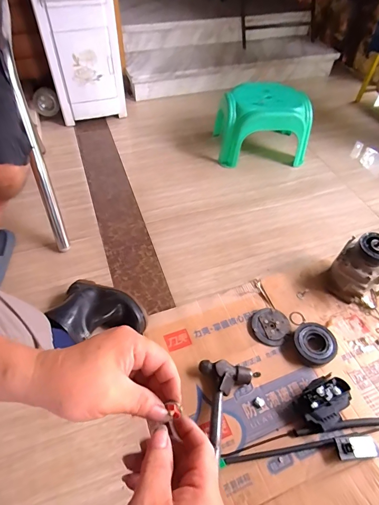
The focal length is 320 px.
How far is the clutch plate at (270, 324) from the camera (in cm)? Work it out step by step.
Edge pixels: (250, 326), (291, 326)
Real size ~ 11.0 cm
Size in pixels = 291 - 250 = 41 px
Distance from the camera = focal length * real size / size in pixels = 320 * 11.0 / 41 = 85.9 cm
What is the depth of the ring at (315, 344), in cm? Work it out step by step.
Edge pixels: (294, 344), (337, 344)
Real size ~ 11.1 cm
Size in pixels = 337 - 294 = 43 px
Distance from the camera = focal length * real size / size in pixels = 320 * 11.1 / 43 = 82.6 cm
